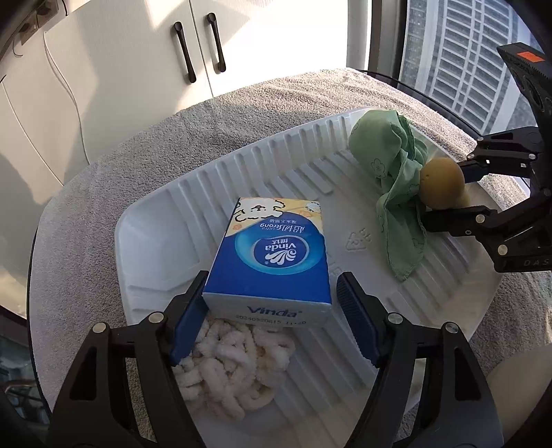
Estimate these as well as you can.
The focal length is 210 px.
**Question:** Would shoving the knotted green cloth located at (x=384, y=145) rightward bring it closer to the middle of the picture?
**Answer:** No

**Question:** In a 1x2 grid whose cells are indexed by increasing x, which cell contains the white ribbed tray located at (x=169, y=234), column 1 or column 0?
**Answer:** Column 0

